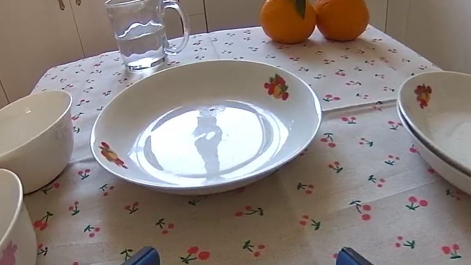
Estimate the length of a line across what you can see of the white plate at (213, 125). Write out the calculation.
Physical span: about 17.4 cm
Opposite edges: (92, 151), (319, 103)
Span in the image = sqrt((319 - 92)^2 + (151 - 103)^2) = 232 px
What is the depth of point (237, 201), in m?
0.223
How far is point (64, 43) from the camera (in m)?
0.991
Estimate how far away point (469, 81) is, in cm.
27.5
